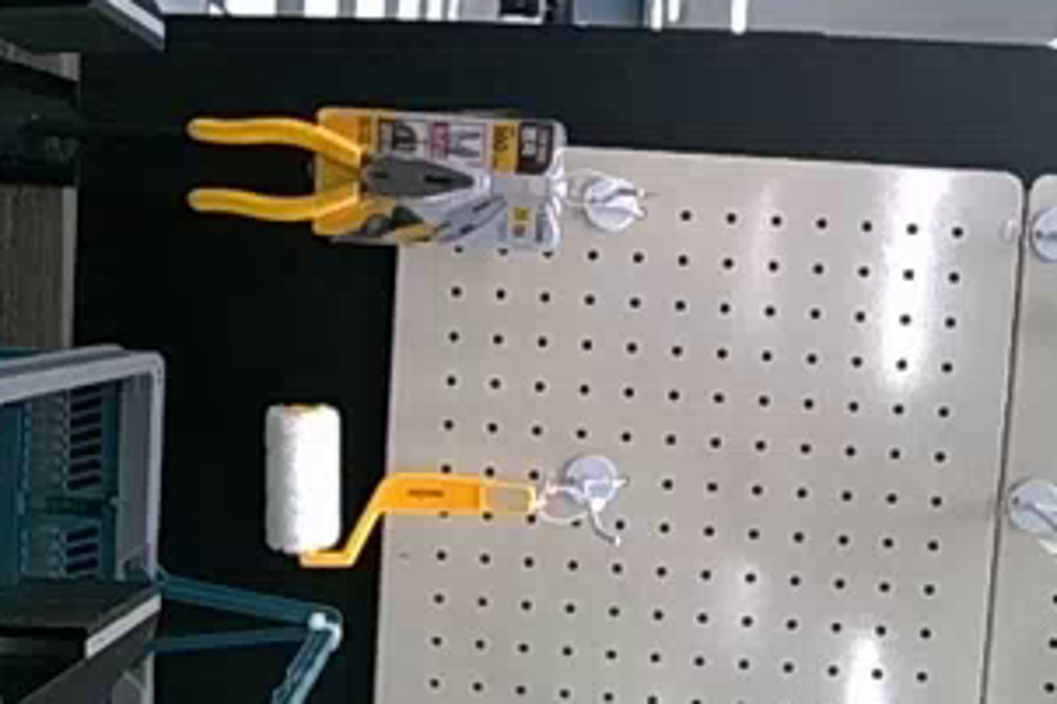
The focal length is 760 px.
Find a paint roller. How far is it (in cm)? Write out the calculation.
Position in the image: (302, 429)
Endpoints: (267, 486), (533, 486)
Size in pixels = 533 - 267 = 266 px
Physical size ≈ 15.3 cm
Distance from the camera = focal length * physical size / size in pixels = 760 * 15.3 / 266 = 43.7 cm
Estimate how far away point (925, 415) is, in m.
0.483
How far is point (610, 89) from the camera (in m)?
0.508
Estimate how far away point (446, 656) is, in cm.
50.1
